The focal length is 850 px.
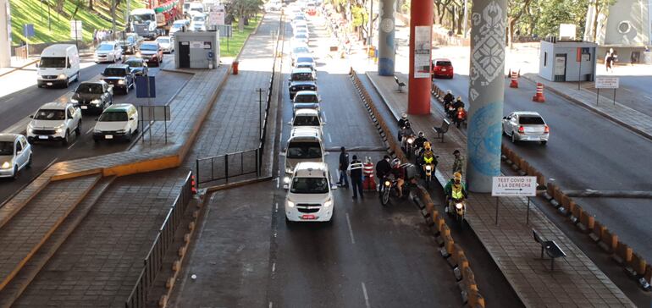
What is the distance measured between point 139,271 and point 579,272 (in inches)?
429

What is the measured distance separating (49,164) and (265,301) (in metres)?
15.6

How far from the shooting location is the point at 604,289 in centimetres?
1980

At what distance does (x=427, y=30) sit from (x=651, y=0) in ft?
110

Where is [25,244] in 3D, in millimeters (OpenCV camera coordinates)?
(-7799, 2365, 22141)

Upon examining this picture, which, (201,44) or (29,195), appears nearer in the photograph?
(29,195)

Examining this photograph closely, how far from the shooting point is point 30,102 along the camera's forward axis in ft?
155

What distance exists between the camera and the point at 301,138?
31.8 metres

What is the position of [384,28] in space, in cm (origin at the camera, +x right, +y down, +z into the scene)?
(452, -967, 6550)

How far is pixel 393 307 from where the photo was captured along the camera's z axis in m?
19.2

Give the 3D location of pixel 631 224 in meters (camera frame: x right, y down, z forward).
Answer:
(9.13, 2.12, 25.50)

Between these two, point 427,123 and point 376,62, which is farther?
point 376,62

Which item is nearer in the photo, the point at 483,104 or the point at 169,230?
the point at 169,230

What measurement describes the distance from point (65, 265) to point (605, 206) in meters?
16.7

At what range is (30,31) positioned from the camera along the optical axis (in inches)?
2613

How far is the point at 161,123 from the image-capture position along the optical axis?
40.6 m

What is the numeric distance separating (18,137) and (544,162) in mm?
20065

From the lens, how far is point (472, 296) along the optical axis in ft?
61.3

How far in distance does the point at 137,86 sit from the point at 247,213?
1128 centimetres

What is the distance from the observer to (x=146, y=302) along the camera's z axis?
18.9 meters

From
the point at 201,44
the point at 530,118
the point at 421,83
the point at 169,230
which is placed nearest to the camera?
the point at 169,230

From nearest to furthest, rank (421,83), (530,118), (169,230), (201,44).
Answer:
(169,230)
(530,118)
(421,83)
(201,44)

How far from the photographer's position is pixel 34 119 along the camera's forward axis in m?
35.7
